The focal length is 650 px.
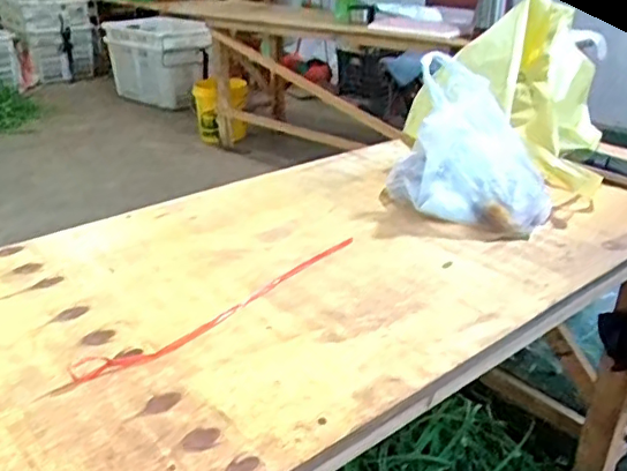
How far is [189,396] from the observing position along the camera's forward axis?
1.575ft

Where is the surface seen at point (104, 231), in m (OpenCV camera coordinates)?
(-0.240, -0.005, 0.741)

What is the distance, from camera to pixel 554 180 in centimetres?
83.8

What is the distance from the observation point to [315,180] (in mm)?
901

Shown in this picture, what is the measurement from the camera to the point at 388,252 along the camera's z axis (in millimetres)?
694

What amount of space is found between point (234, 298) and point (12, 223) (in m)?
1.920

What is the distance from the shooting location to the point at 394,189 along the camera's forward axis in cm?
82.3

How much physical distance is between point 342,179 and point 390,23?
1.712 m

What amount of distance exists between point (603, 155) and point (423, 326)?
605mm

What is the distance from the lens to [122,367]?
1.679ft

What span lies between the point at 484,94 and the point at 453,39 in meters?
1.538

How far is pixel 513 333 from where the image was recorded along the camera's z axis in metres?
0.574

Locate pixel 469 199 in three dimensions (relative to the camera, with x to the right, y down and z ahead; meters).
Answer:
(0.180, -0.042, 0.747)

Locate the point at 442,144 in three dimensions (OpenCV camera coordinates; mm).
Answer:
(150, -106, 754)

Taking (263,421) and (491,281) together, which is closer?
(263,421)

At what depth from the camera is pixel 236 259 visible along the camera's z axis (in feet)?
2.253

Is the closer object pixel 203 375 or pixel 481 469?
pixel 203 375

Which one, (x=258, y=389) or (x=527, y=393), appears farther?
(x=527, y=393)

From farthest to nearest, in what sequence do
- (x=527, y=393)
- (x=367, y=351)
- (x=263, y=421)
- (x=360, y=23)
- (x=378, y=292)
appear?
(x=360, y=23) > (x=527, y=393) > (x=378, y=292) > (x=367, y=351) > (x=263, y=421)

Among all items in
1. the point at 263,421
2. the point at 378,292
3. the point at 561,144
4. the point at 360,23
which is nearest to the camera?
the point at 263,421

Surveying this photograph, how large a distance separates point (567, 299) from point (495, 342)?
11.3 centimetres

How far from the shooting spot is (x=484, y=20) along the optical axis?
2302mm

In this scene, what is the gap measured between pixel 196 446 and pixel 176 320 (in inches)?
6.50
